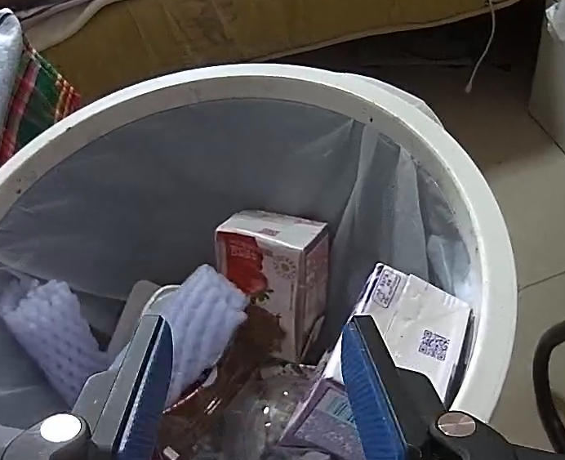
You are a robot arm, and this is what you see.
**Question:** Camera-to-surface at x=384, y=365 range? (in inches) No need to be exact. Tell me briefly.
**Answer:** 4 inches from the camera.

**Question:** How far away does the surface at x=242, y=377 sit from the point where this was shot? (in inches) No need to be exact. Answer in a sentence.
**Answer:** That's 10 inches.

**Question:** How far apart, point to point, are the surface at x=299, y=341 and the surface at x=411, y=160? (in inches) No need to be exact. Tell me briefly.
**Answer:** Close to 4 inches.

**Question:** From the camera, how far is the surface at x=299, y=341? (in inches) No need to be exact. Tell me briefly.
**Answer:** About 10 inches.

